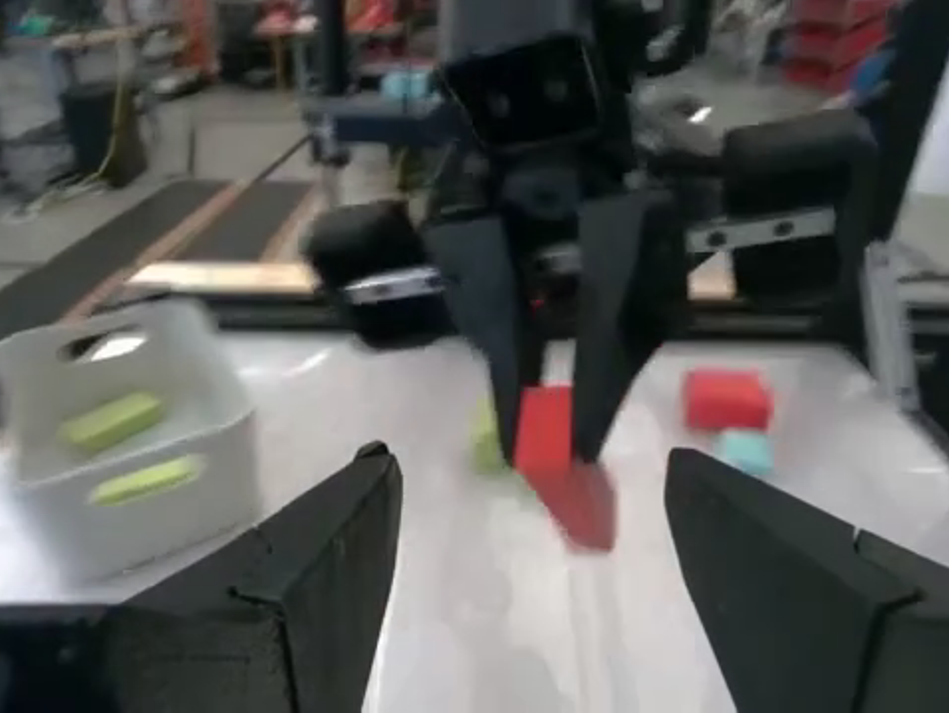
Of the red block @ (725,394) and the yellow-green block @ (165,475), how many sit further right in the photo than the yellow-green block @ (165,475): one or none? one
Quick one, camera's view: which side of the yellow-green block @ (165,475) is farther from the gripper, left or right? left
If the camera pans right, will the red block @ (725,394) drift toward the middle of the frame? yes
